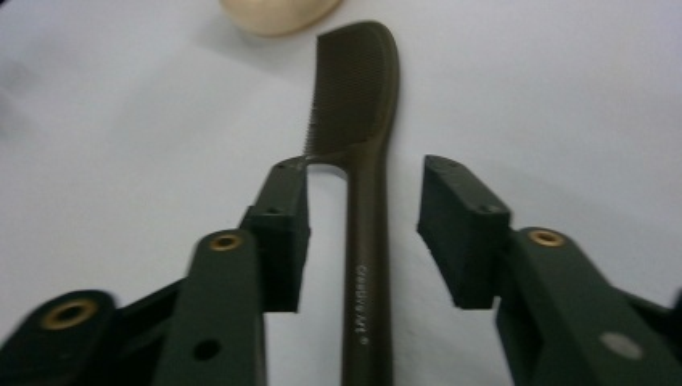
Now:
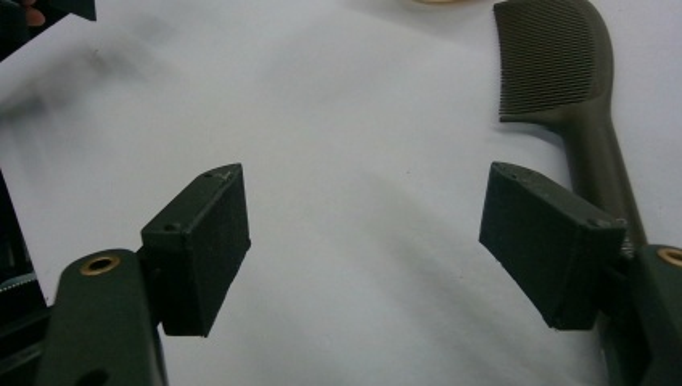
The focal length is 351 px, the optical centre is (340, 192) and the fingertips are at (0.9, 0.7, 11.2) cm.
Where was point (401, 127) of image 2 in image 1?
[226, 174]
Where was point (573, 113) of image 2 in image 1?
[356, 154]
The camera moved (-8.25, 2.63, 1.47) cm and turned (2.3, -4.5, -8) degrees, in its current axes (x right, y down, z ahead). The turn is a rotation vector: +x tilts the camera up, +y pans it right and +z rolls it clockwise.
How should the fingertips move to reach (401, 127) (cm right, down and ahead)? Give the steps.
In image 1: (226, 174)
Lens distortion: small
Without the rotation = (226, 174) rotated by (-2.3, 4.5, 8) degrees = (258, 175)
Shift in x = 258 - 401 = -143 px
Pixels from centre = 258 - 340 = -82 px
Depth = (focal length × move right - pixels from centre × move ahead) / shift = (351 × (-8.25) - (-82) × 1.47) / (-143) = (-2895.75 - (-120.54)) / (-143) = -2775.21 / (-143) = 19.4 cm
Right of the camera = (x - centre x) × depth / focal length = (401 - 340) × 19.4 / 351 = 3.4 cm
Down from the camera = (y - centre y) × depth / focal length = (127 - 192) × 19.4 / 351 = -3.6 cm
From the fingertips = (right, down, depth) - fingertips = (3.4, -3.6, 19.4) - (0.9, 0.7, 11.2) = (2.5, -4.3, 8.2) cm
Would the fingertips close on that exact spot? no
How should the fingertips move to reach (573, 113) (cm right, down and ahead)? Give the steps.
In image 1: (356, 154)
Lens distortion: small
Without the rotation = (356, 154) rotated by (-2.3, 4.5, 8) degrees = (388, 172)
Shift in x = 388 - 573 = -185 px
Pixels from centre = 388 - 340 = 48 px
Depth = (focal length × move right - pixels from centre × move ahead) / shift = (351 × (-8.25) - 48 × 1.47) / (-185) = (-2895.75 - 70.56) / (-185) = -2966.31 / (-185) = 16.0 cm
Right of the camera = (x - centre x) × depth / focal length = (573 - 340) × 16.0 / 351 = 10.6 cm
Down from the camera = (y - centre y) × depth / focal length = (113 - 192) × 16.0 / 351 = -3.6 cm
From the fingertips = (right, down, depth) - fingertips = (10.6, -3.6, 16.0) - (0.9, 0.7, 11.2) = (9.7, -4.3, 4.8) cm
Would the fingertips close on that exact spot? no
